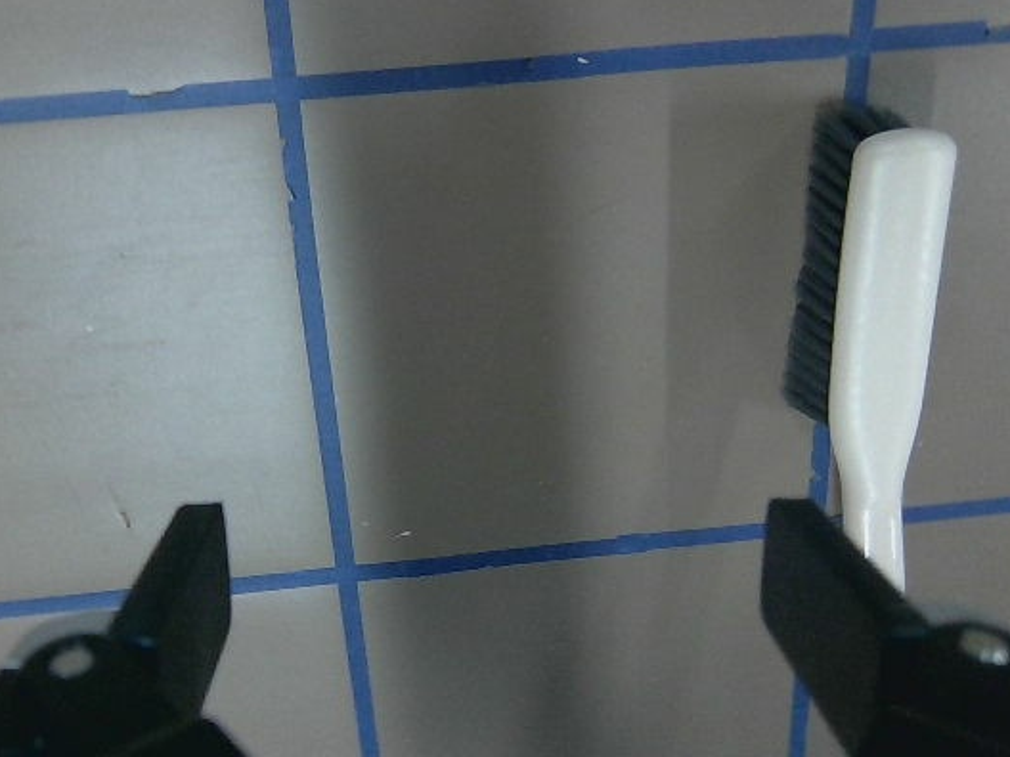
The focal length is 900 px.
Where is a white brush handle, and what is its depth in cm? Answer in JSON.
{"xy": [900, 194], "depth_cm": 37.1}
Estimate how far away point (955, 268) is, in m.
0.426
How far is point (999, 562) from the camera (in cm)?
48.0
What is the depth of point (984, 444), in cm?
45.7
